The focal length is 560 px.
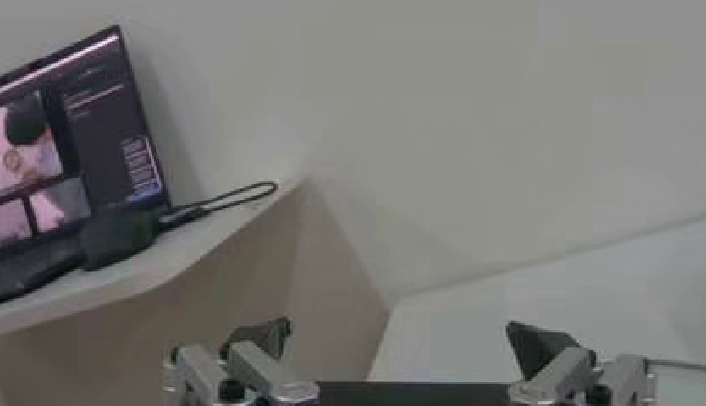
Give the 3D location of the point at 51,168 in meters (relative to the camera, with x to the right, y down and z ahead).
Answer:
(-0.415, -0.048, 0.785)

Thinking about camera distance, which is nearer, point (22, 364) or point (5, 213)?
point (5, 213)

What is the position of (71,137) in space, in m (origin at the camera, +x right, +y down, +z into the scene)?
(-0.381, -0.089, 0.770)

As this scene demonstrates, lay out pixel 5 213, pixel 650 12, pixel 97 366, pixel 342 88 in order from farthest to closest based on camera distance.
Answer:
1. pixel 97 366
2. pixel 5 213
3. pixel 342 88
4. pixel 650 12

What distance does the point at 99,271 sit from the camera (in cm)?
49.8

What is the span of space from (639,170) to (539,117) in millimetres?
129

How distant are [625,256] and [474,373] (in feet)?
0.777

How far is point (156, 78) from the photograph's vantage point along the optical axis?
75.6cm

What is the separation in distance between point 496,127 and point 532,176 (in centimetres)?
7.3

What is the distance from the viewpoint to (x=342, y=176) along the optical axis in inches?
28.47

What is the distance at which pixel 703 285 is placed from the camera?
0.500m

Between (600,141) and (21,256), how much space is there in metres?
0.743

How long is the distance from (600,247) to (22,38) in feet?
2.695

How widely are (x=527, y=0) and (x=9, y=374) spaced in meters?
0.999

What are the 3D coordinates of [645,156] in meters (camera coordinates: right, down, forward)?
(0.337, -0.053, 0.621)

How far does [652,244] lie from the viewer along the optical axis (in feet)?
2.002

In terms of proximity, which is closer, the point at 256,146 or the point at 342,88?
the point at 342,88

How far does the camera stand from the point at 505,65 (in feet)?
2.091

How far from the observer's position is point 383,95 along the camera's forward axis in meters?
0.683

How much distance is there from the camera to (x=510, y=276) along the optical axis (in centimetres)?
67.1

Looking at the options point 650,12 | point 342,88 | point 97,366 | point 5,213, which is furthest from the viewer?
point 97,366

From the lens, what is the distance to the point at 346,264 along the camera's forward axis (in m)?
0.753
